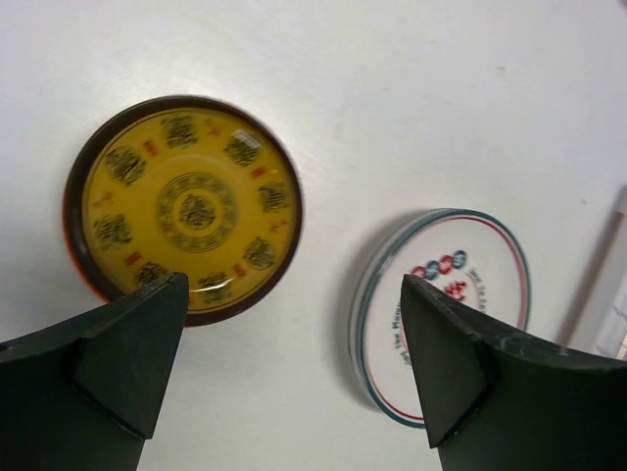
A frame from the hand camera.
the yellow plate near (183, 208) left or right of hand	left
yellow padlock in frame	no
